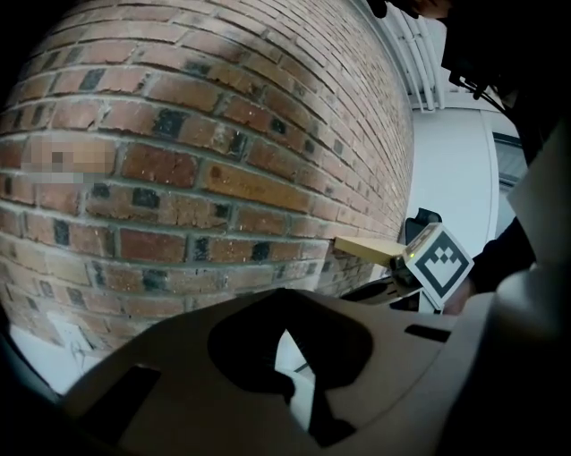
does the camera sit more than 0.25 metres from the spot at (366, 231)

Yes

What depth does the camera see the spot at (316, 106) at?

0.251 metres

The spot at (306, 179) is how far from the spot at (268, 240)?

0.157 metres

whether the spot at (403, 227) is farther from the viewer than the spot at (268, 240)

Yes

